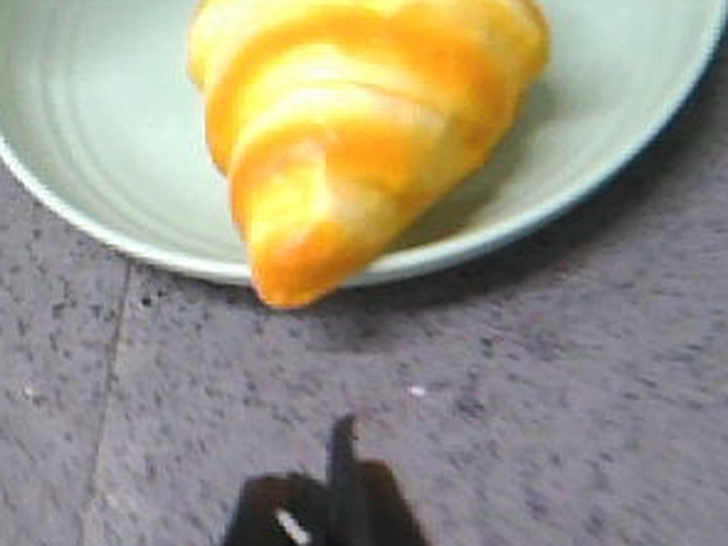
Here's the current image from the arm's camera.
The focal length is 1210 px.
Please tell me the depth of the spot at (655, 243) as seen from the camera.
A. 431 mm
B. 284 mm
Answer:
B
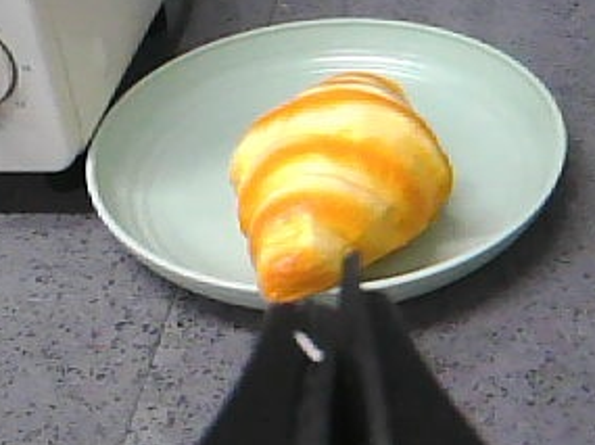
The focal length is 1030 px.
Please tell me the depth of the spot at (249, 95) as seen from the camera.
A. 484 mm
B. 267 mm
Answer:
A
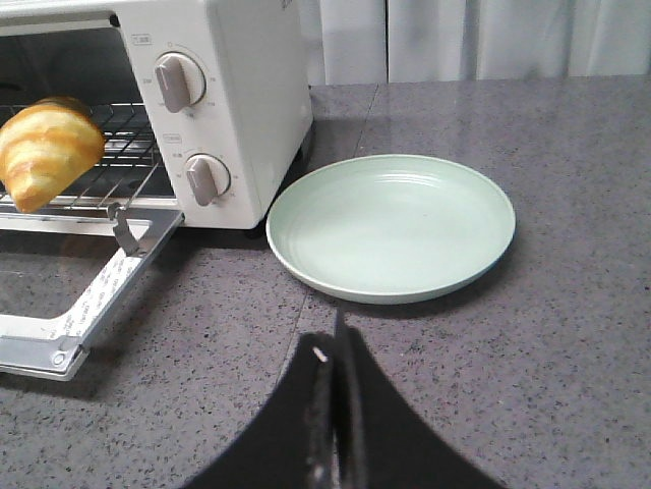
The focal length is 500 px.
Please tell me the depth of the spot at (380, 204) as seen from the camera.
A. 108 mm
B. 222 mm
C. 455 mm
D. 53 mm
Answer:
C
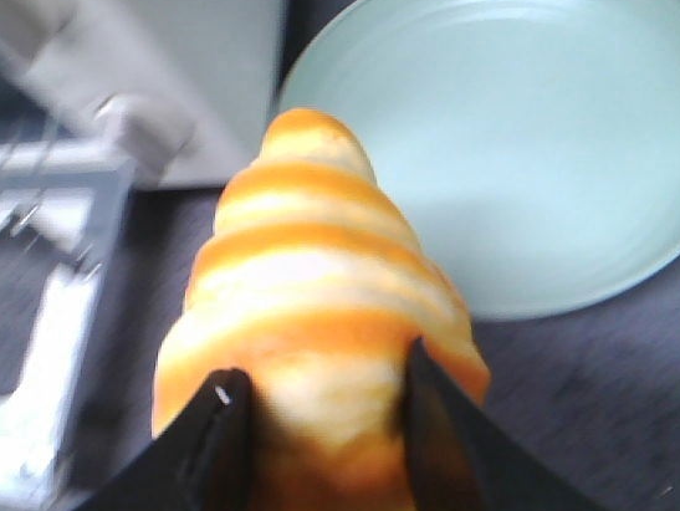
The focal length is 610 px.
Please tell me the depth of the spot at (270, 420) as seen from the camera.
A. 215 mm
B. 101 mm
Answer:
B
